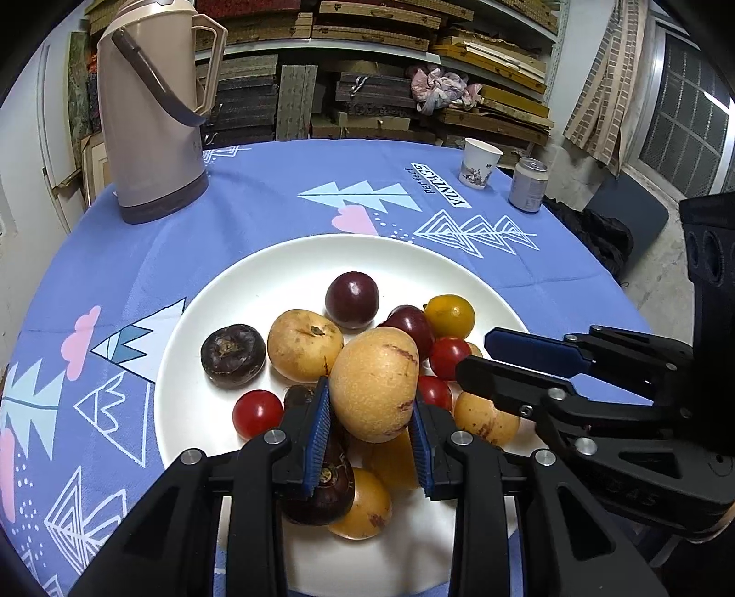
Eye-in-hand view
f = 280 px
Operator: Express the location of the paper cup relative to the camera as a 3D vector in m, with the axes being x forward, y left, z up.
Robot: 0.407, -0.195, 0.271
